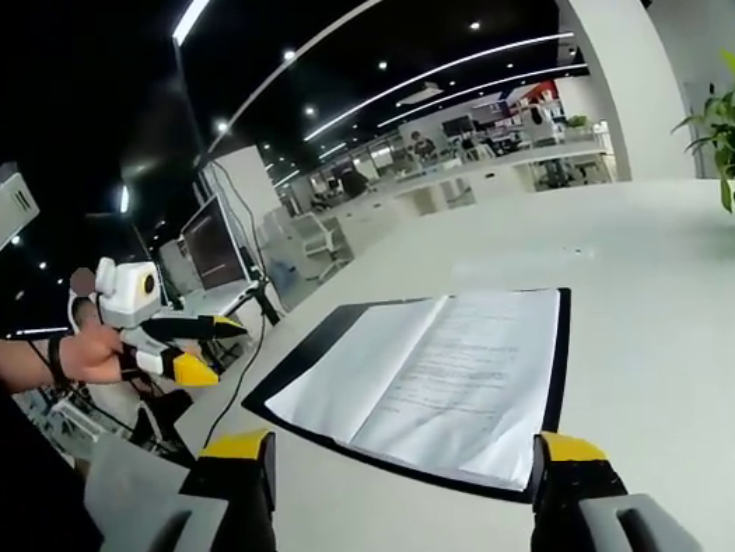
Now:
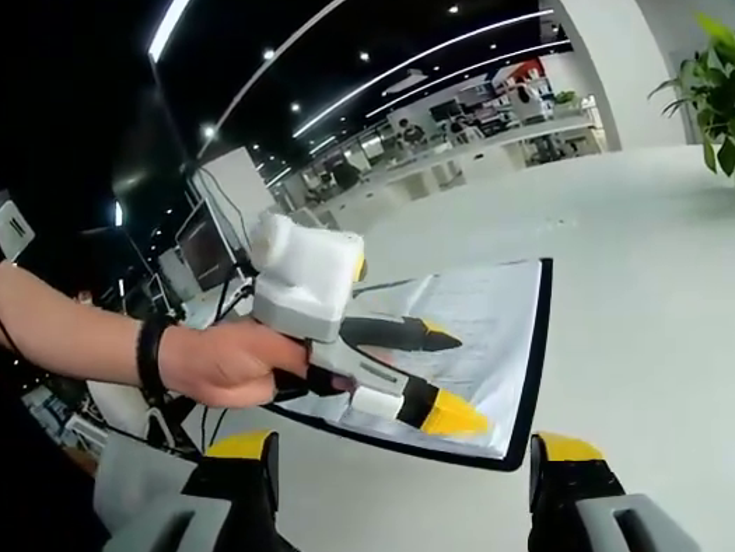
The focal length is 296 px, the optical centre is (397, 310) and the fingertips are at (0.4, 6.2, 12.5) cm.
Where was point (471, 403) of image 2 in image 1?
[493, 434]
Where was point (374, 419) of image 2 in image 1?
[388, 444]
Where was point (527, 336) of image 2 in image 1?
[546, 367]
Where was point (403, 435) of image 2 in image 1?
[420, 462]
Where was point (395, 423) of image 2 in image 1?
[411, 450]
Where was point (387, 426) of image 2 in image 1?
[402, 452]
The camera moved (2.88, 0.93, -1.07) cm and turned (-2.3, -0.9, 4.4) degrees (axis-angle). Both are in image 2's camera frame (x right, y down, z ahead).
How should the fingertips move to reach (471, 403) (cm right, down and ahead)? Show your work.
Same point in image 1: (493, 434)
Lens distortion: too large to triangulate
Depth by eye ≈ 24.4 cm
Right of the camera ≈ 6.5 cm
Down from the camera ≈ 8.1 cm
From the fingertips = (right, down, depth) - fingertips = (6.5, 8.1, 24.4) - (0.4, 6.2, 12.5) = (6.1, 1.9, 11.9) cm
Would closing now pinch that exact spot? no
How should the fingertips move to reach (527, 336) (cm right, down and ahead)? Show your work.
Same point in image 1: (546, 367)
Lens distortion: too large to triangulate
Depth by eye ≈ 28.6 cm
Right of the camera ≈ 13.5 cm
Down from the camera ≈ 2.7 cm
From the fingertips = (right, down, depth) - fingertips = (13.5, 2.7, 28.6) - (0.4, 6.2, 12.5) = (13.1, -3.5, 16.1) cm
Would closing now pinch that exact spot? no
